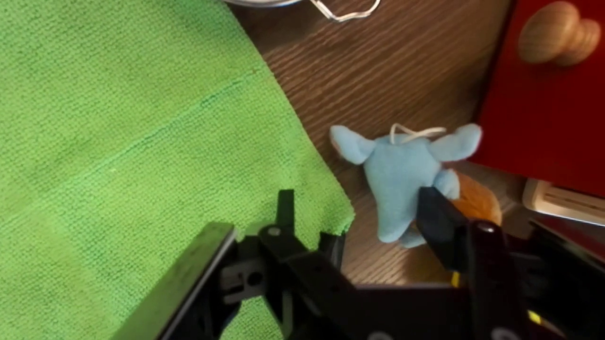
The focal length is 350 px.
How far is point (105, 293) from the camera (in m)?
0.17
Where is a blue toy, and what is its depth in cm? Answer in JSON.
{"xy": [400, 177], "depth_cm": 16.6}
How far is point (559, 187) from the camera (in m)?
0.19
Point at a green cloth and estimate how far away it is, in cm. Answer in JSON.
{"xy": [166, 165], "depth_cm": 16.9}
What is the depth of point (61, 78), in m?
0.15
